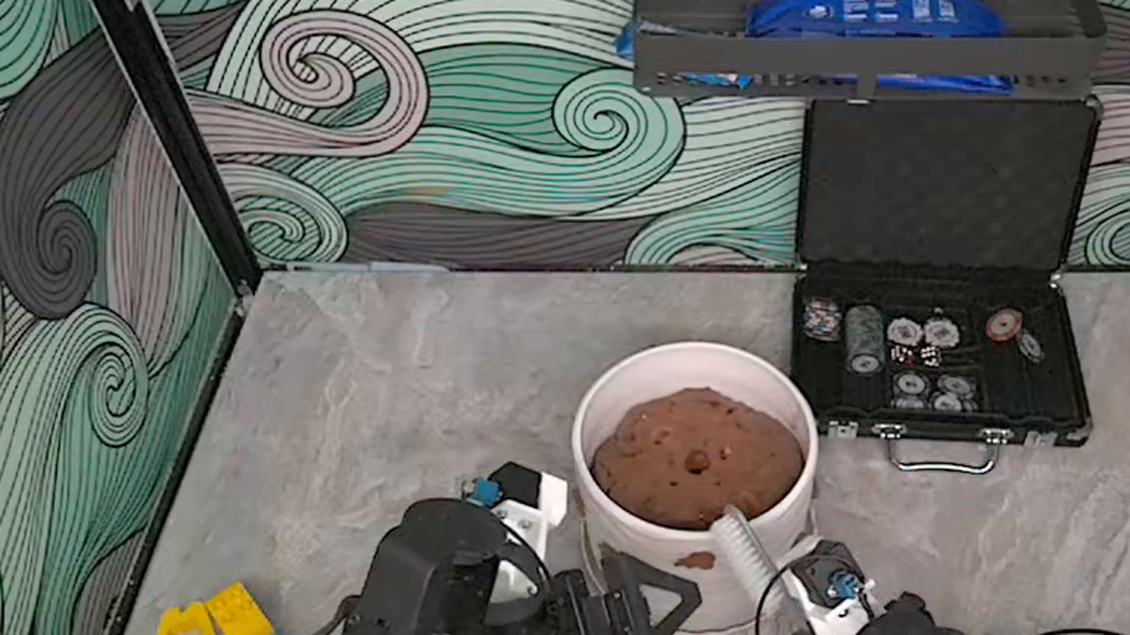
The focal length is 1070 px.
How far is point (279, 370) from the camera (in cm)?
114.4
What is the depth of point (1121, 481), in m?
1.06
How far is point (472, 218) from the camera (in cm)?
121.8
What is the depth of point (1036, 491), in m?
1.05
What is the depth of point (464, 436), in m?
1.09
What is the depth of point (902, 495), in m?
1.04
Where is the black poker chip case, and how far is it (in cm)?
(931, 308), 118.5 cm
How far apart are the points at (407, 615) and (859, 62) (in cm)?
60.5
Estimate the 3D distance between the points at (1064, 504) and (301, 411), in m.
0.78
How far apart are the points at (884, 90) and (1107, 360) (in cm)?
44.3
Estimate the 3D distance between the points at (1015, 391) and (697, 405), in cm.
35.3
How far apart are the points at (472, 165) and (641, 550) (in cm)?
53.4
